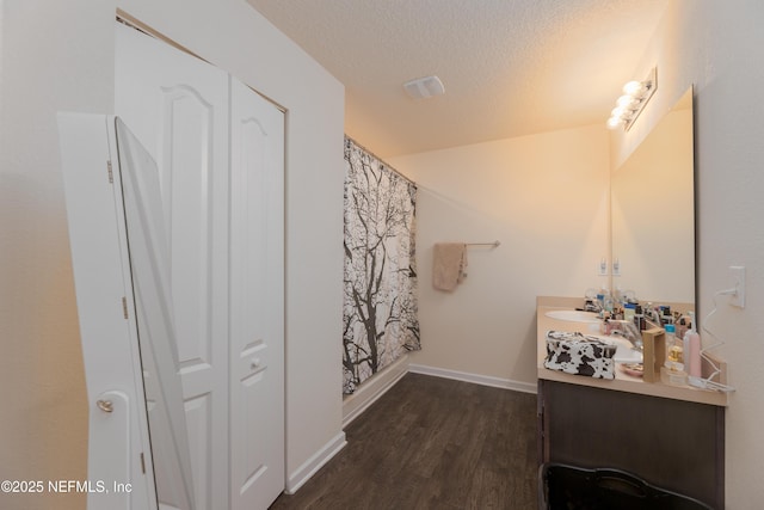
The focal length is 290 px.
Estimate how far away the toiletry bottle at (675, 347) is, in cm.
120.5
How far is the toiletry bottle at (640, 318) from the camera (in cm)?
161.5
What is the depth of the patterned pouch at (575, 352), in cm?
115.7
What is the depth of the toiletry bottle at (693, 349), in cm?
107.2
